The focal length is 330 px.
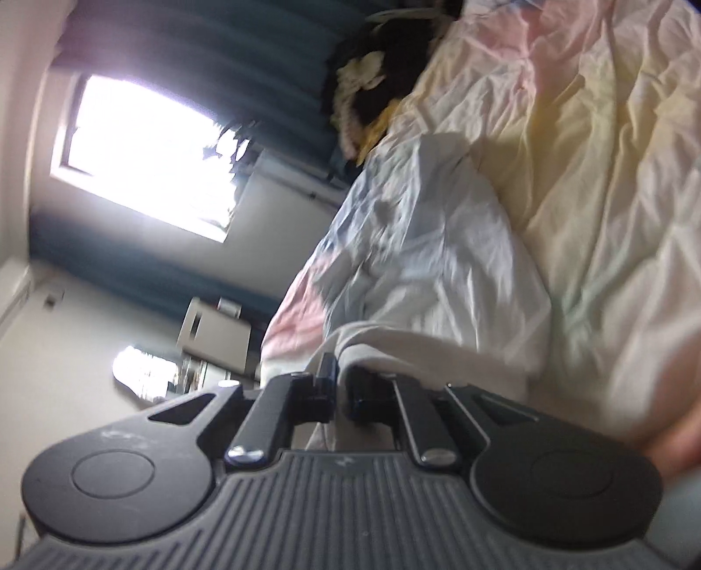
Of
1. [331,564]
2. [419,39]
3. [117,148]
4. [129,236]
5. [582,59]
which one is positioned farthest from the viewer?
[129,236]

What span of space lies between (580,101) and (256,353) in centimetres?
160.2

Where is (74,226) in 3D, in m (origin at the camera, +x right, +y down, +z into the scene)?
(-1.887, -0.396, 1.682)

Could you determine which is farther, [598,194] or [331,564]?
[598,194]

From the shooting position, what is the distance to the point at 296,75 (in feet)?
4.65

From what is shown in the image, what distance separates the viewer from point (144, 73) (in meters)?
1.20

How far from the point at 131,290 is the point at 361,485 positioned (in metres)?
2.35

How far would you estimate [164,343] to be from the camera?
1.97 metres

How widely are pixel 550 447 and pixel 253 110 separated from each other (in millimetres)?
1752

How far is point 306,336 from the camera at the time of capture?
71.8 cm

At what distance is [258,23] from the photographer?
1206 millimetres

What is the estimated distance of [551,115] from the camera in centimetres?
29.5

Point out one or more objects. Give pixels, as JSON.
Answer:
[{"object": "white garment", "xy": [438, 280]}]

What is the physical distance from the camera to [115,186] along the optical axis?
65.42 inches

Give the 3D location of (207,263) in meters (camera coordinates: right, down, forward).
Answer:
(-0.903, -0.132, 2.027)

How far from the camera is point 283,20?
1.22 m

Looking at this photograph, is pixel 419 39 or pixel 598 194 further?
pixel 419 39

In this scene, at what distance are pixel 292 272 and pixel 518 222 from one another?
1.90 metres
